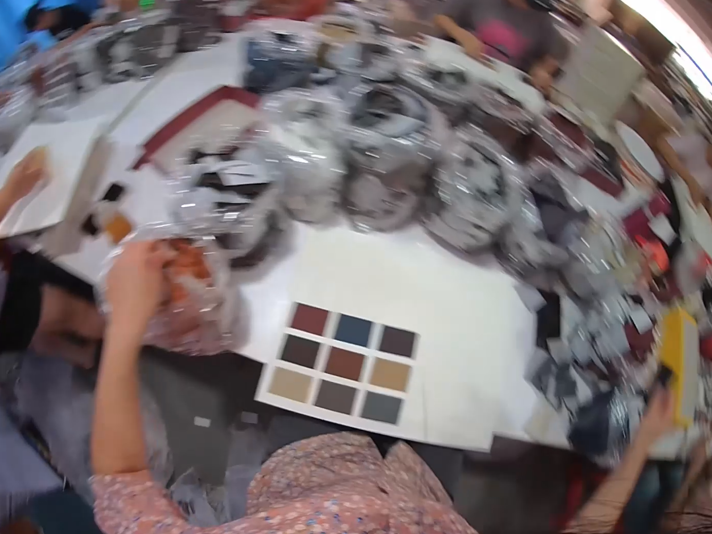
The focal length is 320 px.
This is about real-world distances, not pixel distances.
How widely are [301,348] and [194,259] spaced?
233mm

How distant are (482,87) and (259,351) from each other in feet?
2.705

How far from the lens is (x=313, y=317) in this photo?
1.803 feet

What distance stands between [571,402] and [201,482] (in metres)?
1.286

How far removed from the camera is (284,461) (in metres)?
0.460

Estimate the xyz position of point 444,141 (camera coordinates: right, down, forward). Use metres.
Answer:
(0.160, -0.225, 0.522)

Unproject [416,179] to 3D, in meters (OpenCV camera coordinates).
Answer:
(0.109, -0.158, 0.550)

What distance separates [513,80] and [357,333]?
3.272 ft

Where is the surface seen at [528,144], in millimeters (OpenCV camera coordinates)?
(435, -311, 669)

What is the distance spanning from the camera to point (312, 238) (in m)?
0.625

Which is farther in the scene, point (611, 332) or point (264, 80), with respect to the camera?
point (264, 80)

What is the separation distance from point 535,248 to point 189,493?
139.3 cm

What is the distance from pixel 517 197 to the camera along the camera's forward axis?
52.5 centimetres

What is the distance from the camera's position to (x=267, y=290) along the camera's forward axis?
0.561 metres

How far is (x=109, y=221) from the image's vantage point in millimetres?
580

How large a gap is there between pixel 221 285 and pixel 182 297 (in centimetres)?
5.9

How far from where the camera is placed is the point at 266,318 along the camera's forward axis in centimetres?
53.9

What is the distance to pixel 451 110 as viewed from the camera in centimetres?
67.3

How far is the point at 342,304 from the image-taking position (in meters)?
0.563
